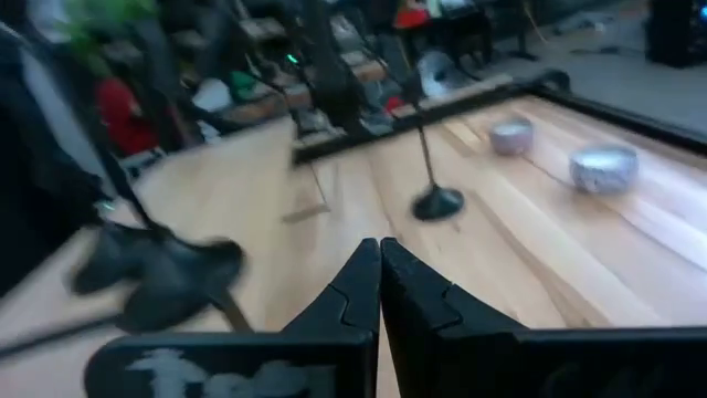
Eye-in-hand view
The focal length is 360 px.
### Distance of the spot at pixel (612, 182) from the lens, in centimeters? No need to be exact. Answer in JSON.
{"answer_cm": 37}

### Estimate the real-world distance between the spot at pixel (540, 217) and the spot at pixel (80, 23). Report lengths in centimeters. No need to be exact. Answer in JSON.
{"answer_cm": 49}

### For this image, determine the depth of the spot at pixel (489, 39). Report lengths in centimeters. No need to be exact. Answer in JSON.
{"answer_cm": 451}

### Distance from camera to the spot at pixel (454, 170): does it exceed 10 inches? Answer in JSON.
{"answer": true}

